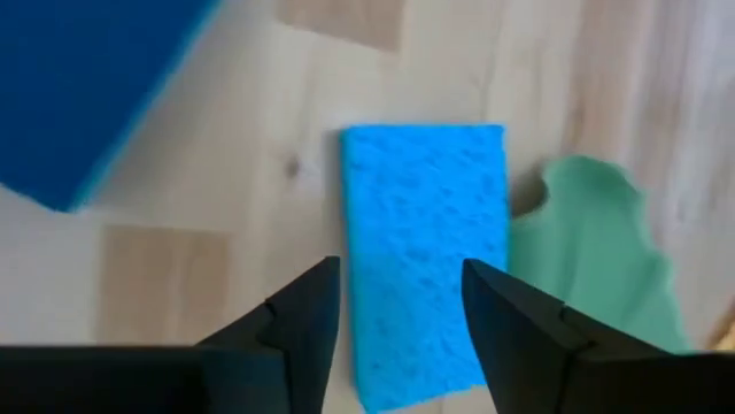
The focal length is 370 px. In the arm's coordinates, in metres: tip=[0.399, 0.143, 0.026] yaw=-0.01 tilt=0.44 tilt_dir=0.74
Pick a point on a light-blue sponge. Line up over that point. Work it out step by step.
Light-blue sponge: pixel (427, 259)
Where the gripper would land: (378, 259)
Error right in the image ≈ 0.019 m
Error up in the image ≈ -0.002 m
Image right, in the arm's axes = (cos(yaw), sin(yaw)) = (cos(-0.01), sin(-0.01)) = (1.000, -0.010)
Image up, in the arm's axes = (-sin(yaw), cos(yaw)) = (0.010, 1.000)
Move = error right * image right + error up * image up = 0.019 * (1.000, -0.010) + (-0.002) * (0.010, 1.000) = (0.019, -0.002) m
Target = tip + move = (0.399, 0.143) + (0.019, -0.002) = (0.418, 0.141) m
Distance to move = sqrt(0.019^2 + (-0.002)^2) = 0.019 m
Lined up before moving (within 0.02 m)? 0.019 < 0.02, so yes
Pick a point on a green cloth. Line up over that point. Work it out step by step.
Green cloth: pixel (592, 265)
Where the gripper would land: (378, 259)
Error right in the image ≈ 0.117 m
Error up in the image ≈ -0.013 m
Image right, in the arm's axes = (cos(yaw), sin(yaw)) = (cos(-0.01), sin(-0.01)) = (1.000, -0.010)
Image up, in the arm's axes = (-sin(yaw), cos(yaw)) = (0.010, 1.000)
Move = error right * image right + error up * image up = 0.117 * (1.000, -0.010) + (-0.013) * (0.010, 1.000) = (0.117, -0.014) m
Target = tip + move = (0.399, 0.143) + (0.117, -0.014) = (0.516, 0.129) m
Distance to move = sqrt(0.117^2 + (-0.014)^2) = 0.118 m
Lined up before moving (within 0.02 m)? 0.118 >= 0.02, so no
